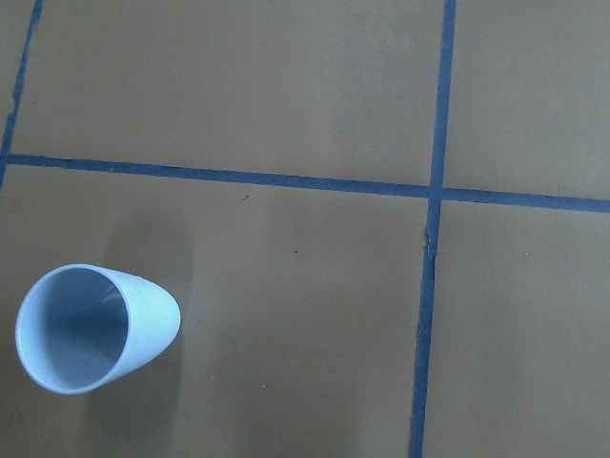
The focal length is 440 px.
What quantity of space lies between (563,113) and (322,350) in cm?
27.6

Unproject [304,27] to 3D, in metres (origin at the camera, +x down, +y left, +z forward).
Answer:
(-0.182, 0.002, 0.400)

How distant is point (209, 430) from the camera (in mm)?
353

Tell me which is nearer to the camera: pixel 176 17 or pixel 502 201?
pixel 502 201

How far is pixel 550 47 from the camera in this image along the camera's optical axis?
0.371 meters

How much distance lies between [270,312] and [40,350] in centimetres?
16.4

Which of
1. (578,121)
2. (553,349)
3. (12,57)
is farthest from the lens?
(12,57)

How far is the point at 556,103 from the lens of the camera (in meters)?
0.363

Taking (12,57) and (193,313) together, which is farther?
(12,57)

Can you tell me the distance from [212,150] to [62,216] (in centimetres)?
14.9

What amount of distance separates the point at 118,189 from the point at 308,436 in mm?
266

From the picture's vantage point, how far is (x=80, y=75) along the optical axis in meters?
0.420

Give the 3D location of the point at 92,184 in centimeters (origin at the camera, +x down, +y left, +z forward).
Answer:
(-3.9, 19.4, 40.0)

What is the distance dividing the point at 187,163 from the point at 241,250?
0.307 ft

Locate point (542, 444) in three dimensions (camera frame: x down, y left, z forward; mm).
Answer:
(160, -175, 324)

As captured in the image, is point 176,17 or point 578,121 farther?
point 176,17

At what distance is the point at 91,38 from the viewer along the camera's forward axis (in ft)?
1.395

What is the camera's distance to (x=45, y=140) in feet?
1.356

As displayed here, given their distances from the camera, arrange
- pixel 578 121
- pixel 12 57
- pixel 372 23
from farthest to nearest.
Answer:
pixel 12 57
pixel 372 23
pixel 578 121

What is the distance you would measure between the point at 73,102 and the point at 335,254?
0.940 ft

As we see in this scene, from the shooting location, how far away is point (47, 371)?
287mm

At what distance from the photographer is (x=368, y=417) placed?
1.119ft

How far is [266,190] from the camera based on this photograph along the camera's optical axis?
380 millimetres
